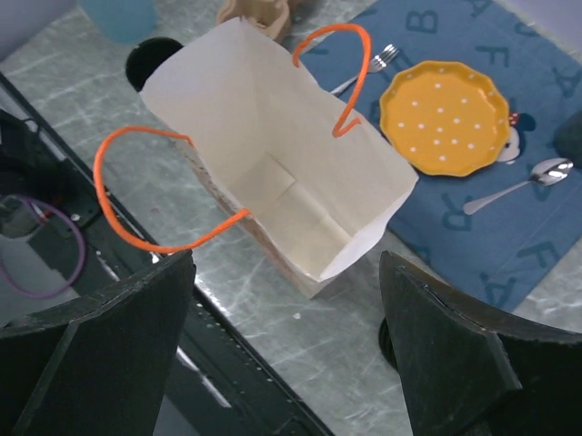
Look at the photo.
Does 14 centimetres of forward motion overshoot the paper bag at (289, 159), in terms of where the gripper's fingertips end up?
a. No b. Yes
a. No
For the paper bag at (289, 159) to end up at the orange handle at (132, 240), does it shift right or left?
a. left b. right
a. left
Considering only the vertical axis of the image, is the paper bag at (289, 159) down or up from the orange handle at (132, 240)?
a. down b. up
b. up
